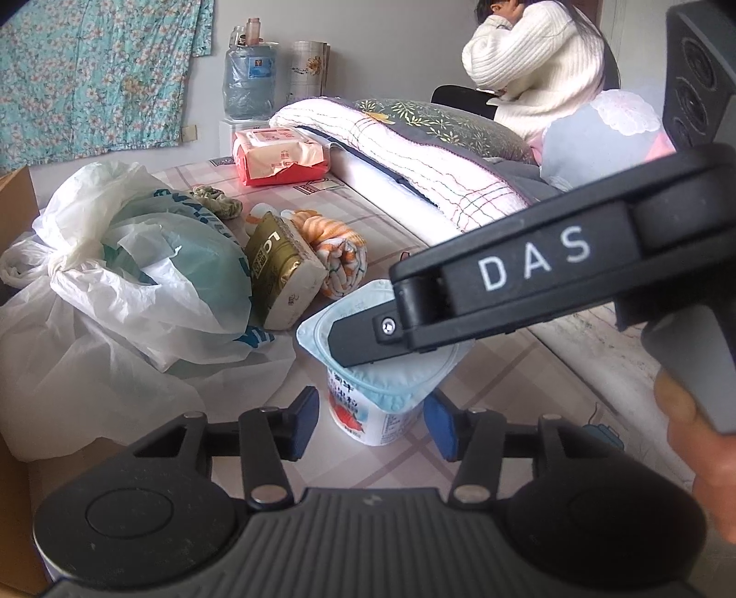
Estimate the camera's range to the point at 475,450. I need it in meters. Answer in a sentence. The distance from the camera to the point at 475,450 is 0.077 m.
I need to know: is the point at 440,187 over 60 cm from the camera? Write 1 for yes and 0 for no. 0
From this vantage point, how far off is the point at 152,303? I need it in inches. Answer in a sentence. From the lens, the point at 152,303 is about 5.1 in away.
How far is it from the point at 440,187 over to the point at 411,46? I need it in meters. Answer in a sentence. A straight line from the point at 440,187 to the point at 411,46 would be 2.175 m long.
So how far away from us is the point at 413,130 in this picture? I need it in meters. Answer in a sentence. From the viewpoint of this photo, the point at 413,130 is 0.435 m away.
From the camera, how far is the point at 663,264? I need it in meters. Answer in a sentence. The distance from the camera to the point at 663,264 is 0.046 m.
